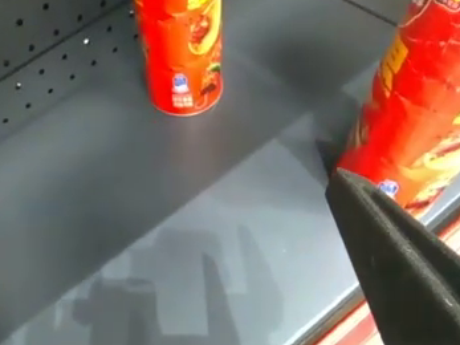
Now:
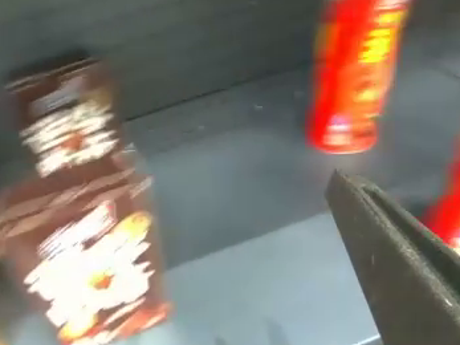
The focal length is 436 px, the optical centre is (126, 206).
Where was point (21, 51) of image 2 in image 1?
out of view
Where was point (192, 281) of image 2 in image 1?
out of view
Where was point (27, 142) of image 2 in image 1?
out of view
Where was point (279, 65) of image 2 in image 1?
[98, 11]
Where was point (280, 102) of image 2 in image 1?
[114, 54]
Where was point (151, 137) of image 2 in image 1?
out of view
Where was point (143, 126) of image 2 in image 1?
out of view
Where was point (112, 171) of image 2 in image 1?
out of view
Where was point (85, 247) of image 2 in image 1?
out of view
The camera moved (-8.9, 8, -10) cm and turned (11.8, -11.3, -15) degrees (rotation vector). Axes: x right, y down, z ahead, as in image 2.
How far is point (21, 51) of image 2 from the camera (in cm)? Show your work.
Match in image 1: out of view, so can't triangulate
Depth: about 40.3 cm
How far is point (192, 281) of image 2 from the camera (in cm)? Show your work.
Match in image 1: out of view, so can't triangulate
Depth: about 38.4 cm
